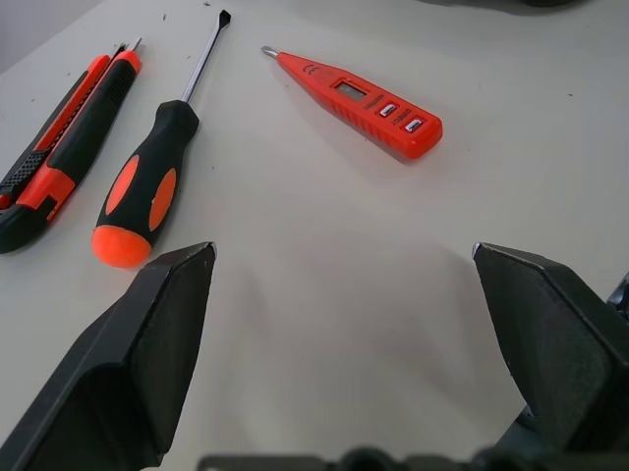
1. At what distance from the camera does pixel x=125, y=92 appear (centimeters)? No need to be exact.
22 cm.
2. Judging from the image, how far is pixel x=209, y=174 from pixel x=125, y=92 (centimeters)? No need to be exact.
10 cm.
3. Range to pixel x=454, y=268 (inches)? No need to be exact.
5 in.
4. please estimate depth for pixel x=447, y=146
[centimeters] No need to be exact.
14 cm.
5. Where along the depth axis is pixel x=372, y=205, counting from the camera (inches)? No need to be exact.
5 in.
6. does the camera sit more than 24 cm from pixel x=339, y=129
No.
